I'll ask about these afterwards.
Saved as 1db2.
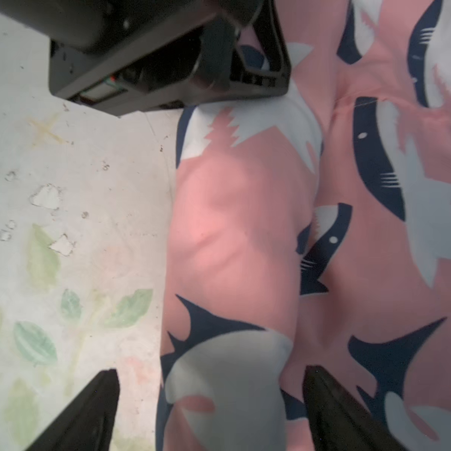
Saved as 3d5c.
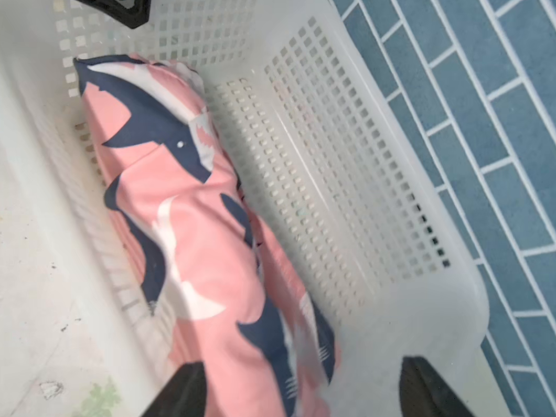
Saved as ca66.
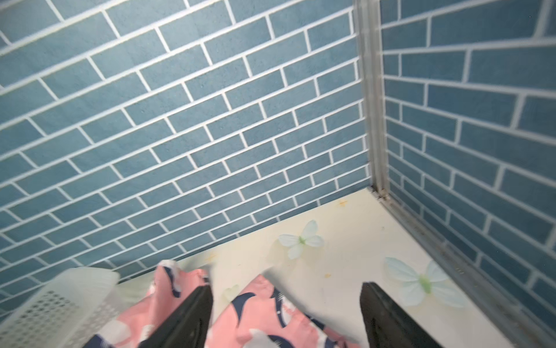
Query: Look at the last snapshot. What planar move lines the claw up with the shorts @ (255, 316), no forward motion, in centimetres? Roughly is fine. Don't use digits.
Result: Left: four centimetres and down: twenty-six centimetres.
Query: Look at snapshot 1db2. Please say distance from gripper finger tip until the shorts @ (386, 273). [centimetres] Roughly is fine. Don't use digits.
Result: Thirteen centimetres.
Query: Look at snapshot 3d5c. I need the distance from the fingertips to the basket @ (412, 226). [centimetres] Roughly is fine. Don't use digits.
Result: Twenty-four centimetres.
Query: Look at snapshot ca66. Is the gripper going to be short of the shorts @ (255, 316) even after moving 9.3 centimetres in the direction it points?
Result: Yes.
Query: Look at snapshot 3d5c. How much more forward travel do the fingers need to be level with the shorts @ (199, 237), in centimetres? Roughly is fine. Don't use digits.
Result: Twelve centimetres.
